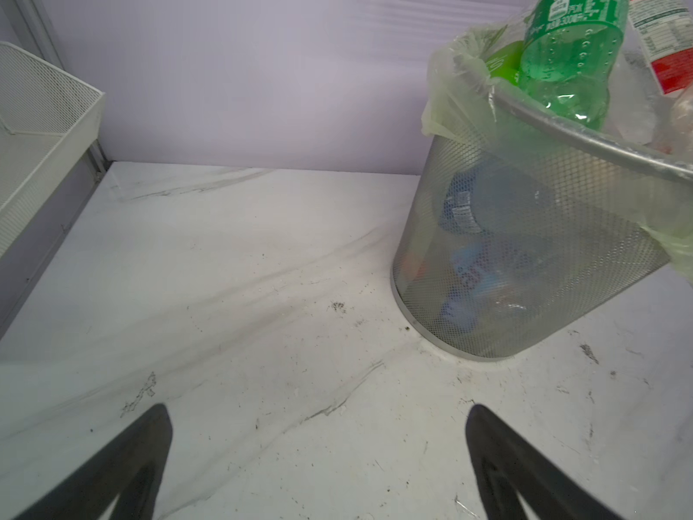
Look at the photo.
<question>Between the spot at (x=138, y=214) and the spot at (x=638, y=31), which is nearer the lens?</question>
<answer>The spot at (x=638, y=31)</answer>
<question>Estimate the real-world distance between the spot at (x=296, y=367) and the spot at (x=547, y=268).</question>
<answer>27.3 cm</answer>
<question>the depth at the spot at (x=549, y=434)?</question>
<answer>36.2 cm</answer>
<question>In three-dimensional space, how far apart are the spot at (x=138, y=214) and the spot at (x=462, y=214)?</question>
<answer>48.8 cm</answer>
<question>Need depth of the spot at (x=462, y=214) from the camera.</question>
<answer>28.8 cm</answer>
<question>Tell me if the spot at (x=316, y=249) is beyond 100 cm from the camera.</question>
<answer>No</answer>
